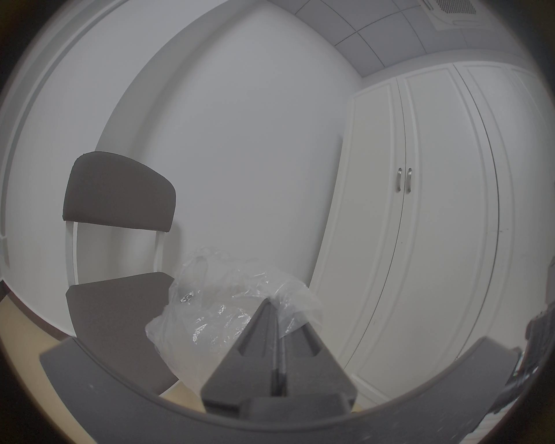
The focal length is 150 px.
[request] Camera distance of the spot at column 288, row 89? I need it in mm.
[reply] 823 millimeters
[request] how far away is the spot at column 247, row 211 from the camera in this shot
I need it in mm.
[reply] 797 millimeters
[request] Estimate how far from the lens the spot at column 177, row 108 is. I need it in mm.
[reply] 539 millimeters
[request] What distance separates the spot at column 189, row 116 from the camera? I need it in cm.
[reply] 57.8 centimeters
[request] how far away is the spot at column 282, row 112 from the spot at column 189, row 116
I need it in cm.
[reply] 55.8 centimeters
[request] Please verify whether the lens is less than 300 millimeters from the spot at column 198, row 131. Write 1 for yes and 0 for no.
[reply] 0
